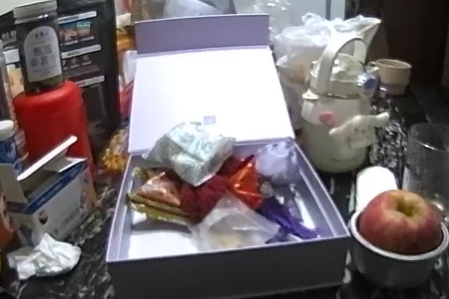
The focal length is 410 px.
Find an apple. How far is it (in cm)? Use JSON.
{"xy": [404, 222], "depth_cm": 35.1}
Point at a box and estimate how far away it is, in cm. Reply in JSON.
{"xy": [53, 195], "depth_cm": 41.6}
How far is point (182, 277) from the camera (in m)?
0.353
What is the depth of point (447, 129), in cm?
47.6
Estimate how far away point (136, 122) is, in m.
0.538
